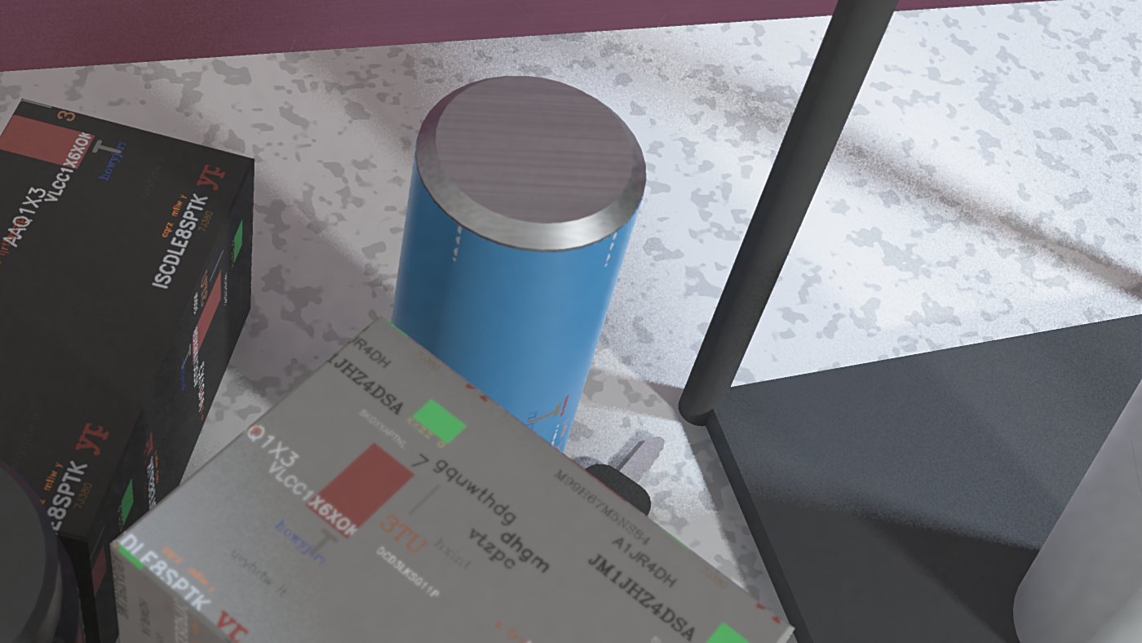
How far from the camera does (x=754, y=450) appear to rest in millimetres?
483

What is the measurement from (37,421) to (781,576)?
206mm

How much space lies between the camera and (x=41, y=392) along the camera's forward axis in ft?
1.263

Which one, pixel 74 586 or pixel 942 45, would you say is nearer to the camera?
pixel 74 586

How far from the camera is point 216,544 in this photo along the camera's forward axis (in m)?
0.263

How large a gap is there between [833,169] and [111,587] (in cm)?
29.2

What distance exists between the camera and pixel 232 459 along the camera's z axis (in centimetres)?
27.3

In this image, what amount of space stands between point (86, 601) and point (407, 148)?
0.682 feet

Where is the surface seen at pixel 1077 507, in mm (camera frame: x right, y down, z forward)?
(130, 48, 420)

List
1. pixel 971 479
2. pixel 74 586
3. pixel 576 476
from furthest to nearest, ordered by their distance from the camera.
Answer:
pixel 971 479, pixel 74 586, pixel 576 476

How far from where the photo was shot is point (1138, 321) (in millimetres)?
540

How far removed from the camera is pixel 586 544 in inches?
10.81

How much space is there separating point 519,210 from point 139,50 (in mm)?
375

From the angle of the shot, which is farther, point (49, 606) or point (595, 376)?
point (595, 376)

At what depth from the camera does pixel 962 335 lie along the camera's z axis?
53.6cm

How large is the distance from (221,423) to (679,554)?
0.225 metres

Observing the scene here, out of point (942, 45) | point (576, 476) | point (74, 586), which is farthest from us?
point (942, 45)

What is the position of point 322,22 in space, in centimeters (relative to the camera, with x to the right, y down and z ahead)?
(-10.5, -12.7, 69.6)

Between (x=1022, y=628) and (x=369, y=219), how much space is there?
0.233 m

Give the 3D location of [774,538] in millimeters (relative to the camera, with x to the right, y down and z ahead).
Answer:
(58, 62, 465)

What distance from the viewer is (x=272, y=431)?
277 mm

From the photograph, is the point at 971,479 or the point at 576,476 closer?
the point at 576,476

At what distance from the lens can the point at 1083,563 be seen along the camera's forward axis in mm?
417
